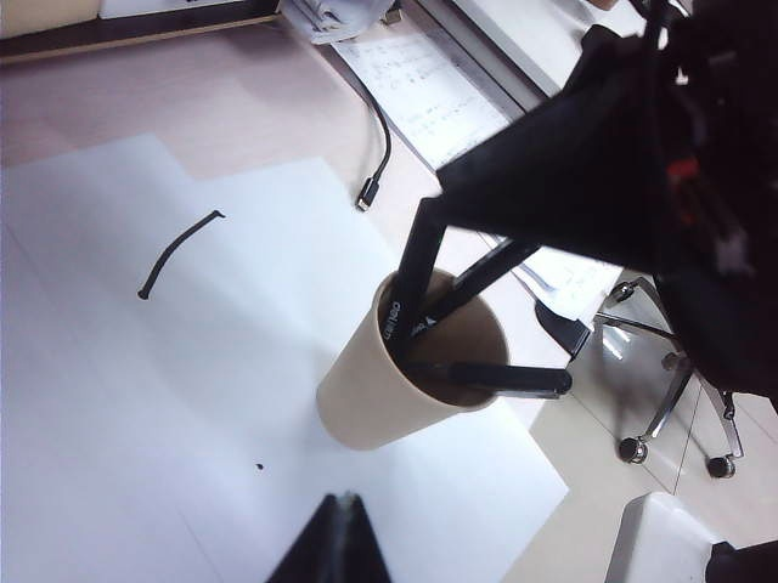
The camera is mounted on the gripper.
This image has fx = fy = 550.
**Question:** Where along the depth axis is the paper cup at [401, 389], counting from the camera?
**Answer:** Approximately 23.8 centimeters.

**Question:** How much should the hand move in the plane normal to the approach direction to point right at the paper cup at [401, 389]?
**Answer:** You'd move 0.9 centimeters right and 7.3 centimeters down.

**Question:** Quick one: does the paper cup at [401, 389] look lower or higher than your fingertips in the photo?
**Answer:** The paper cup at [401, 389] is higher in the photo.

